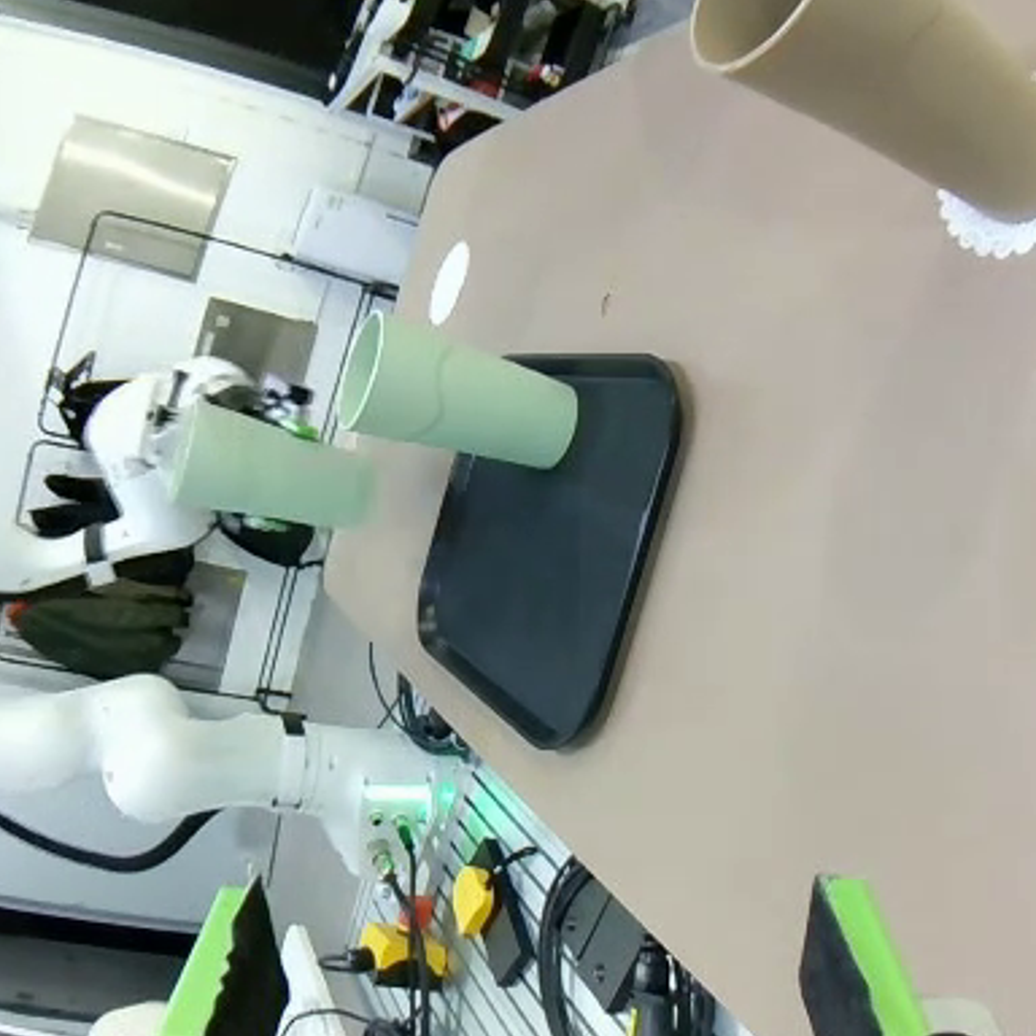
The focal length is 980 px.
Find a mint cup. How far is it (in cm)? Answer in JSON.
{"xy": [424, 389], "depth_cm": 63.4}
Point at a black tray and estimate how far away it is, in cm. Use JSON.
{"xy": [540, 551], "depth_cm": 71.4}
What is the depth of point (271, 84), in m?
3.99
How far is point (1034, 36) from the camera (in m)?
0.36
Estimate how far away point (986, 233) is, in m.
0.38
